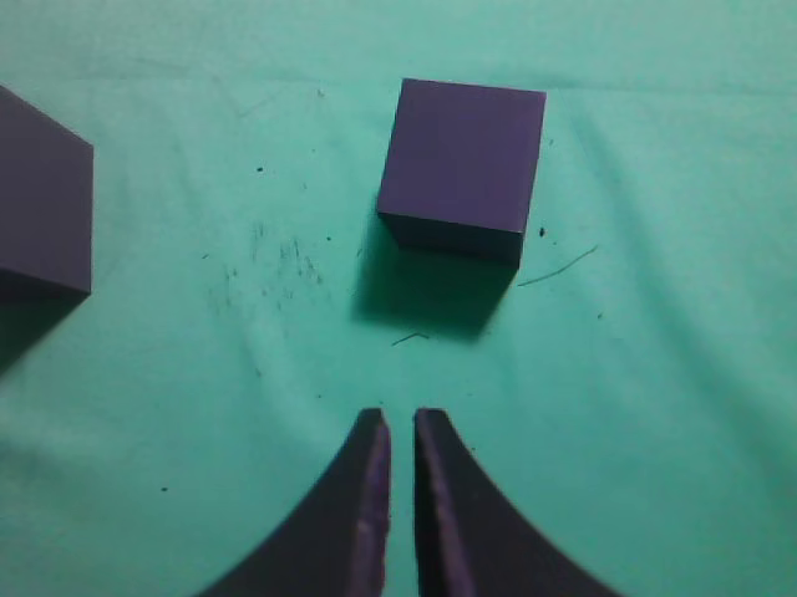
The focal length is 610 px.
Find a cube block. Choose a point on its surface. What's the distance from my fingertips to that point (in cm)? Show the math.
Where the fingertips would meet: pixel (395, 403), depth ≈ 12.1 cm
Cube block: pixel (461, 168), depth ≈ 23.3 cm
Ahead = object depth - fingertip depth = 23.3 - 12.1 = 11.2 cm
Right of the fingertips ≈ 2.4 cm
Down from the fingertips ≈ -6.6 cm
Distance = √(ahead² + right² + down²) = √(11.2² + 2.4² + (-6.6)²) = 13.2 cm
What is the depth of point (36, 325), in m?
0.306
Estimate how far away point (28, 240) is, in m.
0.253
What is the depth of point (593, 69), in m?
0.293
